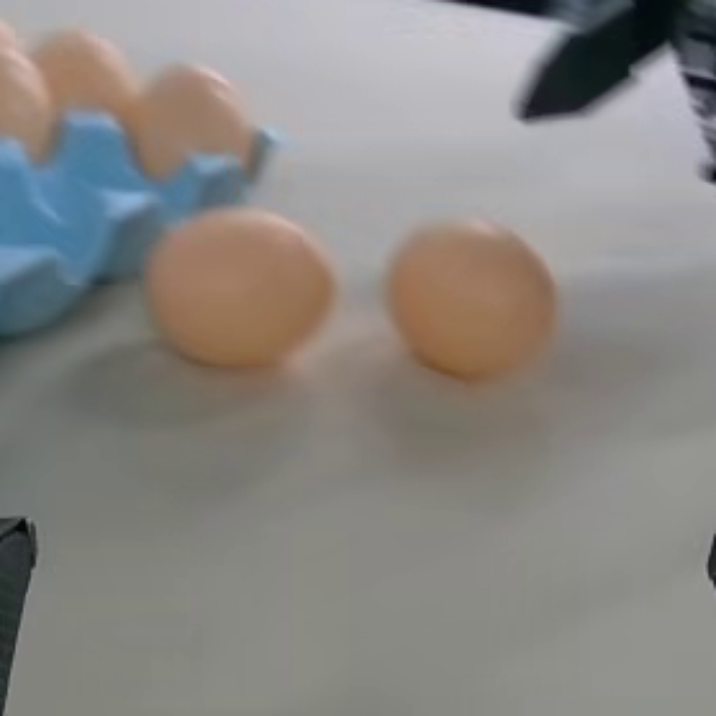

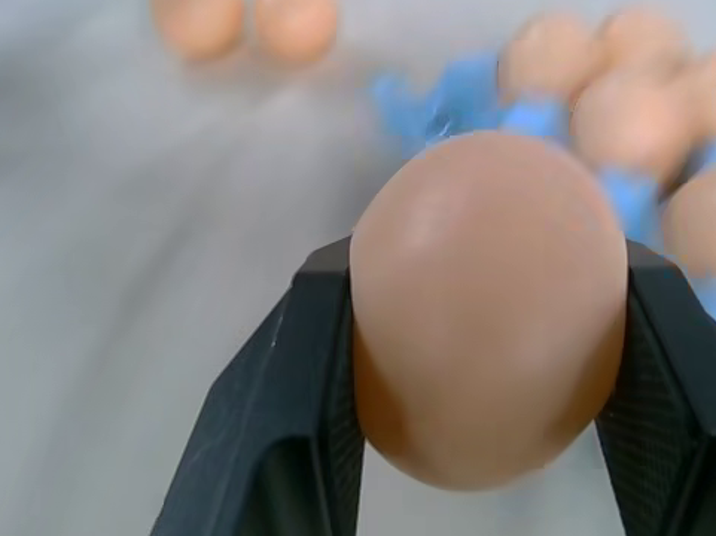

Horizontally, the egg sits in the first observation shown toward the left.
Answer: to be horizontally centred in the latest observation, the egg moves left.
